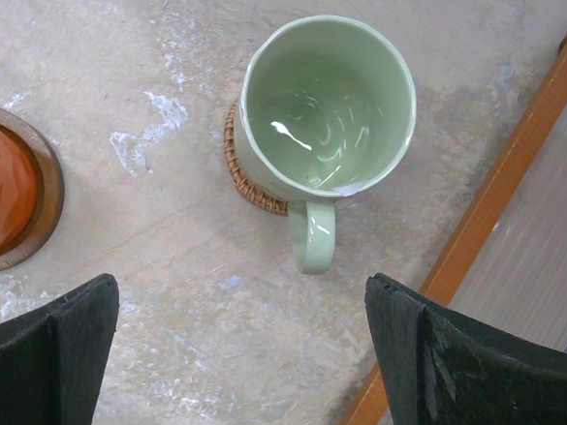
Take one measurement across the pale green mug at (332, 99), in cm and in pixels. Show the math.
True size ≈ 12.8 cm
Endpoints: (261, 207), (378, 32)
Size in the image = √((378 − 261)² + (207 − 32)²) = 211 px
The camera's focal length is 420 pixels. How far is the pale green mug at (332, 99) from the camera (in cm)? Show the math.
Depth = focal length × true size / size in the image = 420 × 12.8 / 211 = 25.5 cm
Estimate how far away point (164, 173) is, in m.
0.288
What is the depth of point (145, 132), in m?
0.286
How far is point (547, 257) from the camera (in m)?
0.318
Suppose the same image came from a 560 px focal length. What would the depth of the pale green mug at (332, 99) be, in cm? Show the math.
Depth = focal length × true size / size in the image = 560 × 12.8 / 211 = 34.0 cm
